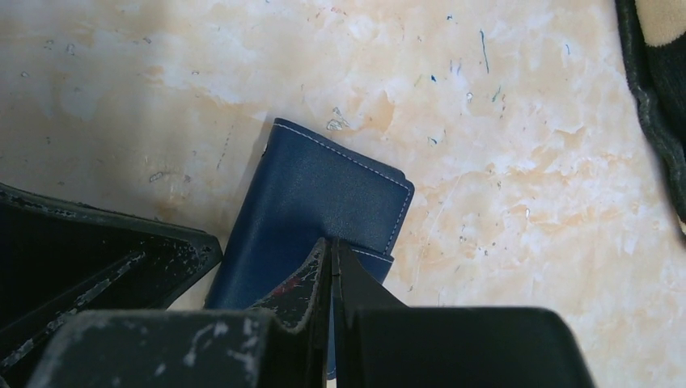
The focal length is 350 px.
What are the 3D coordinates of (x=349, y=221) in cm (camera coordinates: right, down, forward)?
(0.3, 1.2, 16.5)

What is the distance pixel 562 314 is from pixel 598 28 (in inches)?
7.69

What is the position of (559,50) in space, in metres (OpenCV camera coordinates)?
(0.138, -0.093, 0.222)

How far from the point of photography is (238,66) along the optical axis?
0.160 metres

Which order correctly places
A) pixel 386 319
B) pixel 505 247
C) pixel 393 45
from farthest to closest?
pixel 505 247
pixel 393 45
pixel 386 319

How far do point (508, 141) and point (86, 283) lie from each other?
219 millimetres

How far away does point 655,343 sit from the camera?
0.909ft

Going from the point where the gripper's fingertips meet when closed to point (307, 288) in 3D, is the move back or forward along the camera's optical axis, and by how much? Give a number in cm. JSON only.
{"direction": "back", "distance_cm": 5.8}

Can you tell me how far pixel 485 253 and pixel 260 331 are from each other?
20.6 centimetres

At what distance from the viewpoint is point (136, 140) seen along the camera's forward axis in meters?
0.149

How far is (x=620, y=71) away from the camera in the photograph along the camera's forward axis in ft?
0.791

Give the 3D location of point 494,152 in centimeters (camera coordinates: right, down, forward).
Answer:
(9.2, -2.7, 21.1)

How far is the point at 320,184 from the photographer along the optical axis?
15.8cm

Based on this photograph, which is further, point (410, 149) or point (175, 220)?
point (410, 149)

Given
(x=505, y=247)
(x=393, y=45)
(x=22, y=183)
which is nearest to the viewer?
(x=22, y=183)

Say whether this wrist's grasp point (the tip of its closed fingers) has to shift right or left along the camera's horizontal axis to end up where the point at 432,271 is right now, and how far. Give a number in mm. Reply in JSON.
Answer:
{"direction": "right", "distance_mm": 56}

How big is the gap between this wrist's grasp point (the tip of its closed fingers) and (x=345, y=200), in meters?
0.023

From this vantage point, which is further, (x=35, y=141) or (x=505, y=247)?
(x=505, y=247)

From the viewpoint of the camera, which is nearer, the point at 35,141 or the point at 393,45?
the point at 35,141

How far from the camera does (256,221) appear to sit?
0.151 meters

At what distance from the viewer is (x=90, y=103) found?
14.3 centimetres

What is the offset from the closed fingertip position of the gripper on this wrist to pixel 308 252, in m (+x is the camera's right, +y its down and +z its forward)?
(-0.012, 0.005, 0.011)

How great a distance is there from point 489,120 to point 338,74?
0.096 metres

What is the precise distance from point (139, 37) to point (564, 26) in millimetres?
243

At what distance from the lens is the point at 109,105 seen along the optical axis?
0.145m

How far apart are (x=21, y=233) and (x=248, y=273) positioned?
0.078m

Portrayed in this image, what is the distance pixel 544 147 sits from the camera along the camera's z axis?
0.224 m
